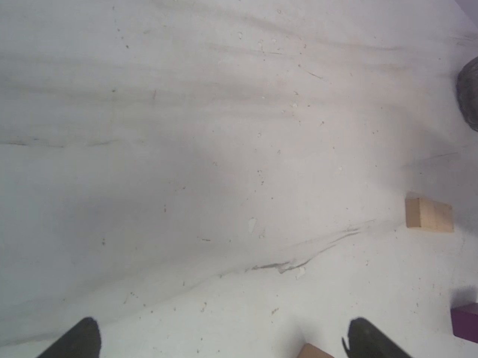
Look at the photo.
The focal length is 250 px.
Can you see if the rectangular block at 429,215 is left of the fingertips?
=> No
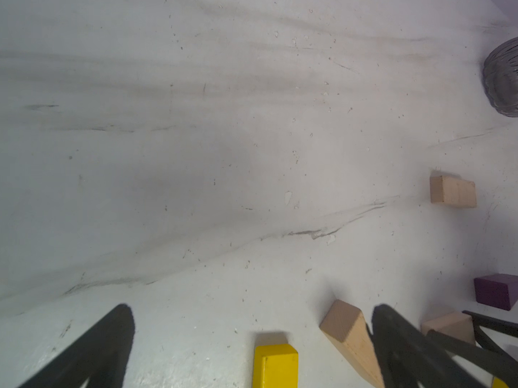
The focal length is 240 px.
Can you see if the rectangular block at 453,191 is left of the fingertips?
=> No
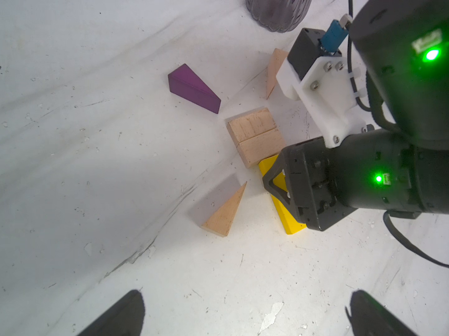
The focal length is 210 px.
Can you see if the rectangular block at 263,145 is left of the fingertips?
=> No
